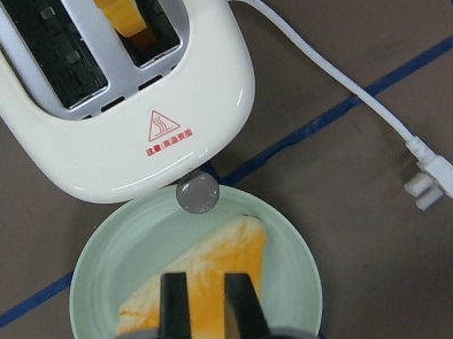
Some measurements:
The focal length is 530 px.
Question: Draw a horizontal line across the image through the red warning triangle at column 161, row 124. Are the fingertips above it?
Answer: no

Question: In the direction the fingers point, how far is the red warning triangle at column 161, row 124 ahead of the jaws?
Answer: 11.3 centimeters

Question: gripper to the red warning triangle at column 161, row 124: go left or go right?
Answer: left

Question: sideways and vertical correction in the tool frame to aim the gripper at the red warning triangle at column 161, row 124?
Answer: 1.5 centimeters to the left and 4.3 centimeters up

